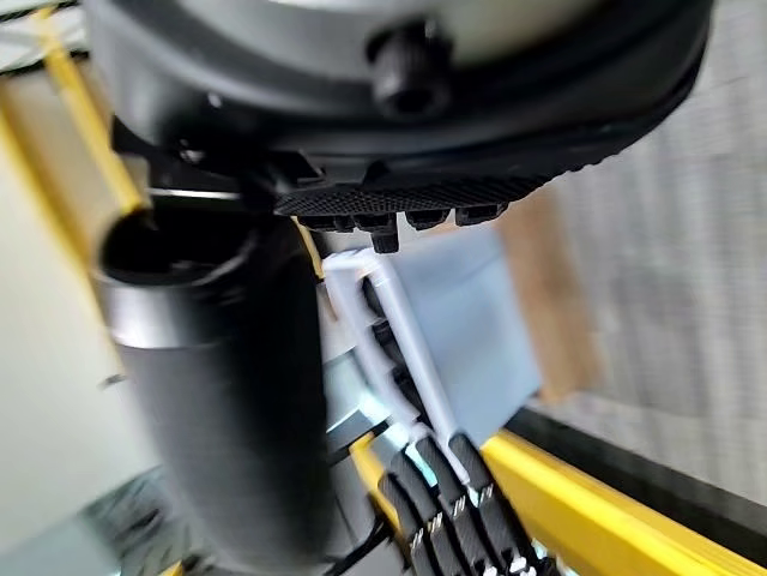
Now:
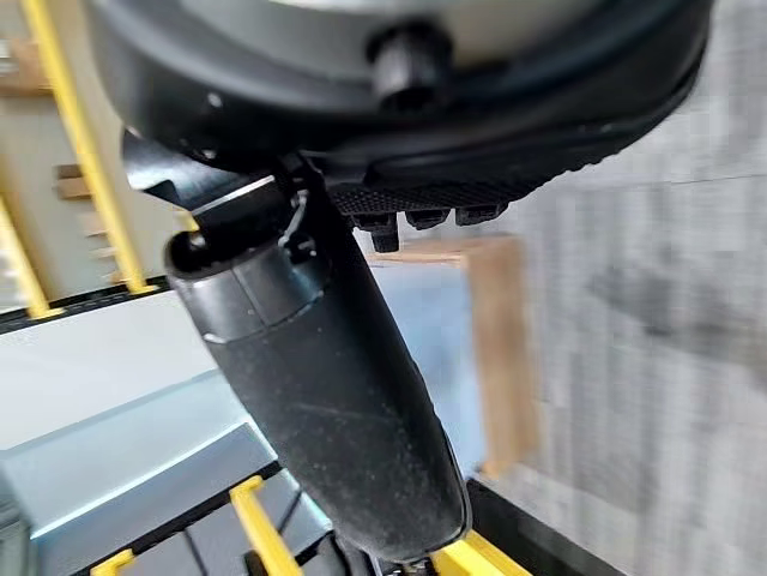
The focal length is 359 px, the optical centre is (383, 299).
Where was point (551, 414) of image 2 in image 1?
[603, 342]
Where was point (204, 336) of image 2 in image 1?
on the gripper
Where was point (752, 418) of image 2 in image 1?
[761, 305]
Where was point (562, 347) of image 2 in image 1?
[596, 279]
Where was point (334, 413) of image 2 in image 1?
moved
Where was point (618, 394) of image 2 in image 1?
[651, 310]
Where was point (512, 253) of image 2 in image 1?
[535, 208]
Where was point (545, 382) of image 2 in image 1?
[591, 314]
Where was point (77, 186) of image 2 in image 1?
hidden
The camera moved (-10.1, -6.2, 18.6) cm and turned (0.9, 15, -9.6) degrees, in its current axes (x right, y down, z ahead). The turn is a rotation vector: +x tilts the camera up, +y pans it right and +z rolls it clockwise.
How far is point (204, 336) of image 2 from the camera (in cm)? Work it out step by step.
Match in image 1: it moves with the camera, so can't triangulate
Estimated depth ≈ 5.8 cm
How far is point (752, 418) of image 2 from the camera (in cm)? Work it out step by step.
Match in image 1: (761, 305)
Lens distortion: small
Corrected for the turn = (761, 305) rotated by (-0.9, -15, 9.6) degrees = (598, 353)
Parallax in x = 598 - 752 = -154 px
Pixels from centre = 598 - 383 = 215 px
Depth = (focal length * move right - pixels from centre * move ahead) / parallax = (359 * (-10.1) - 215 * 18.6) / (-154) = (-3625.9 - 3999) / (-154) = -7624.9 / (-154) = 49.5 cm
